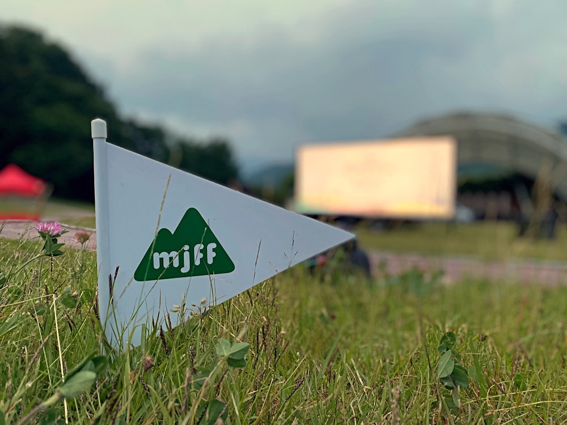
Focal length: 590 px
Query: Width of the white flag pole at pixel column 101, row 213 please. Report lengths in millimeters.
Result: 12 millimeters
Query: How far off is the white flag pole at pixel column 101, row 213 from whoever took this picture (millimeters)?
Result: 608 millimeters
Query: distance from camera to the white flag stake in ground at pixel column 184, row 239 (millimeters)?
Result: 642 millimeters
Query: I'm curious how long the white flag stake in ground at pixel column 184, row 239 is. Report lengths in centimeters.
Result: 28 centimeters
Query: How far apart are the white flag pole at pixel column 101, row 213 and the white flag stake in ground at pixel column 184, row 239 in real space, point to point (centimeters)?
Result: 9 centimeters
